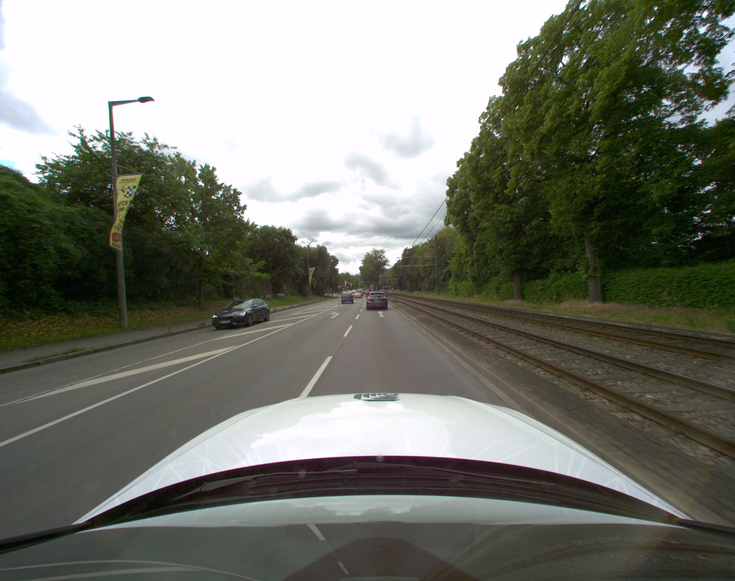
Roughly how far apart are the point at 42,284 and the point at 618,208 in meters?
26.5

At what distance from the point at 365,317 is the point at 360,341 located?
768cm

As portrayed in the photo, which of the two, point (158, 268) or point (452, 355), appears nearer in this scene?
point (452, 355)

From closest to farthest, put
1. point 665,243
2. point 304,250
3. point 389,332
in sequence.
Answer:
1. point 389,332
2. point 665,243
3. point 304,250

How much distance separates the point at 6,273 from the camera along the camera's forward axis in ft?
34.1

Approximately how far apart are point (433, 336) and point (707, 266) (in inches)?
432

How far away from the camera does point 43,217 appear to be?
10741 mm

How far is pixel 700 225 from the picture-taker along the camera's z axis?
11.6m

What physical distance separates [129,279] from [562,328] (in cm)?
2125

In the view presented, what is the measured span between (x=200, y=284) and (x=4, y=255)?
41.9ft

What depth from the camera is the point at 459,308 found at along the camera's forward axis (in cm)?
2232

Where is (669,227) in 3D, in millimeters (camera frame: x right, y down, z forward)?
(12151, -2476, 11263)

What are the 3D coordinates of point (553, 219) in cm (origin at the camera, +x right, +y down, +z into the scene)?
(1136, -429, 1722)

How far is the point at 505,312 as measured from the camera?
56.6 feet

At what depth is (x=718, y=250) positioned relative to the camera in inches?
447

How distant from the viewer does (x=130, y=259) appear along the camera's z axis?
1437 centimetres

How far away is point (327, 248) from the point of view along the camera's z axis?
5978cm

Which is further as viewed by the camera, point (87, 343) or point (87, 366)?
point (87, 343)

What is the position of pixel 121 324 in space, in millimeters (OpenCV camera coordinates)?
(-12022, 1669, 13174)

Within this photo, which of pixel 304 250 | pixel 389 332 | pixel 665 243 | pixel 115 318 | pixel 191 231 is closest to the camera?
pixel 389 332

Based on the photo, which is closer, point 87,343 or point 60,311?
point 87,343

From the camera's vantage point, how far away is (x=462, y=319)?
1480cm

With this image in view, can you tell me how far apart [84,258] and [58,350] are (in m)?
5.56
